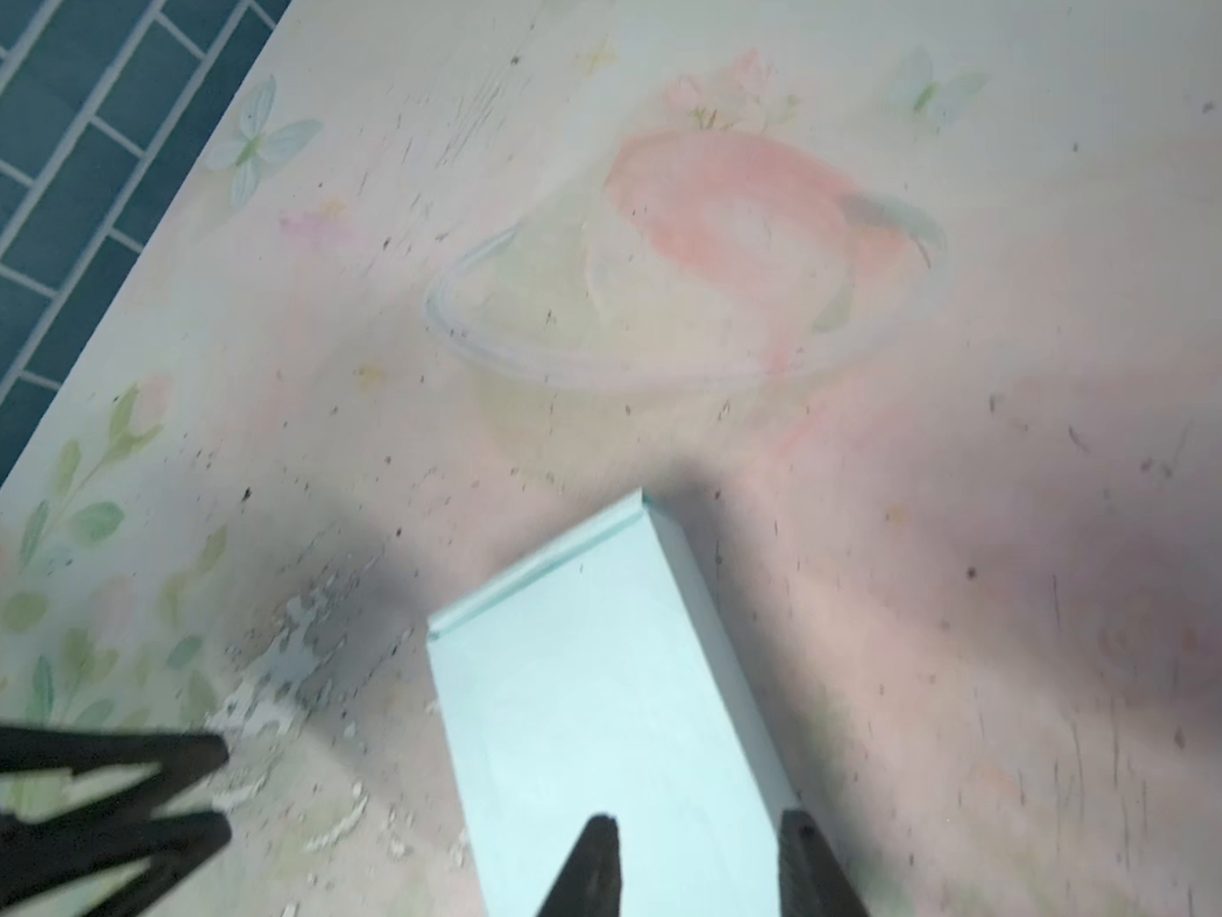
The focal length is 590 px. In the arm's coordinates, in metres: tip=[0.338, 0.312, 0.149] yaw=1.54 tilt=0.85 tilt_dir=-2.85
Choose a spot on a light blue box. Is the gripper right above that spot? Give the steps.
Light blue box: at (591, 683)
Going straight down, the gripper lands at: (810, 771)
Gap right in the picture ≈ -0.069 m
Gap up in the picture ≈ 0.028 m
Picture right, in the arm's axes = (cos(yaw), sin(yaw)) = (cos(1.54), sin(1.54)) = (0.031, 1.000)
Picture up, in the arm's axes = (-sin(yaw), cos(yaw)) = (-1.000, 0.031)
Move = gap right × picture right + gap up × picture up = -0.069 × (0.031, 1.000) + 0.028 × (-1.000, 0.031) = (-0.030, -0.068) m
New position = tip + move = (0.338, 0.312) + (-0.030, -0.068) = (0.308, 0.244) m
Distance to move = √((-0.030)² + (-0.068)²) = 0.074 m
Lined up (within 0.02 m)? 0.074 ≥ 0.02, so no
